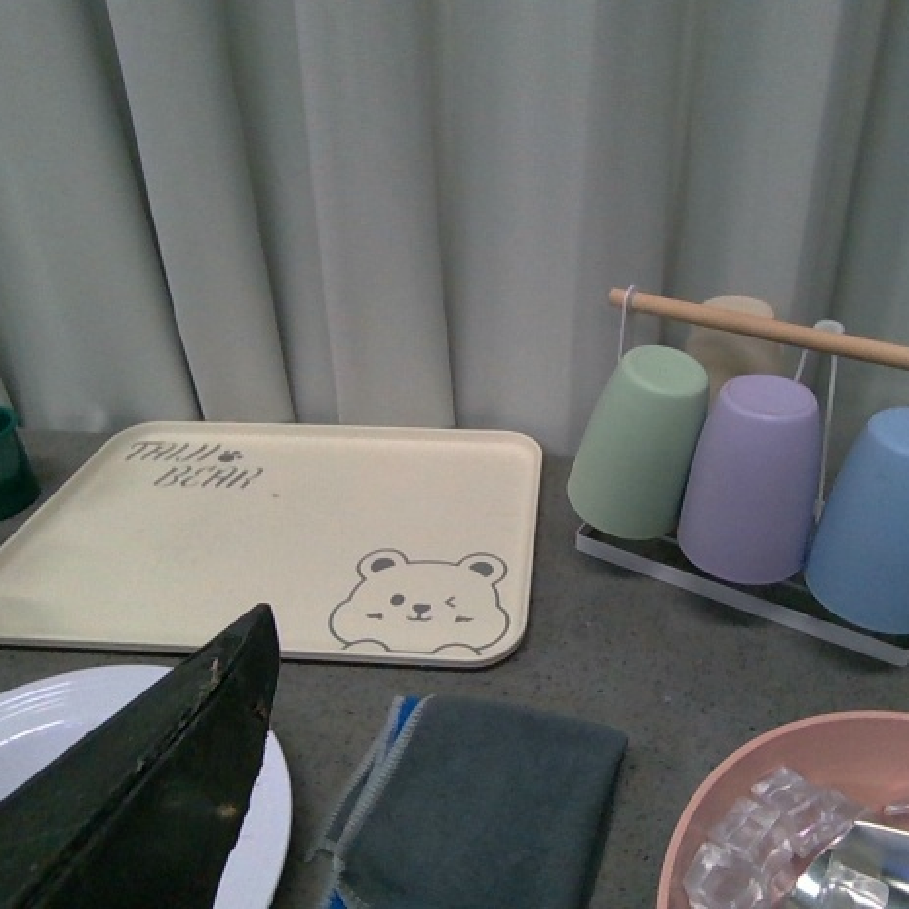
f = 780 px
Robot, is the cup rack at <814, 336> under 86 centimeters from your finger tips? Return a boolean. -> True
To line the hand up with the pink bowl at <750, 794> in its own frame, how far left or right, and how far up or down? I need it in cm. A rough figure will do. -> Go 8 centimeters to the right and 20 centimeters down.
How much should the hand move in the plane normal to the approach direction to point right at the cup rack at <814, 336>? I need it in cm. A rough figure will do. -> The sideways and vertical offset from the gripper's axis to the cup rack at <814, 336> is 17 centimeters to the right and 11 centimeters down.
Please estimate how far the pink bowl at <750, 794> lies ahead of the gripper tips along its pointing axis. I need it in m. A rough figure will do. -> 0.12 meters forward.
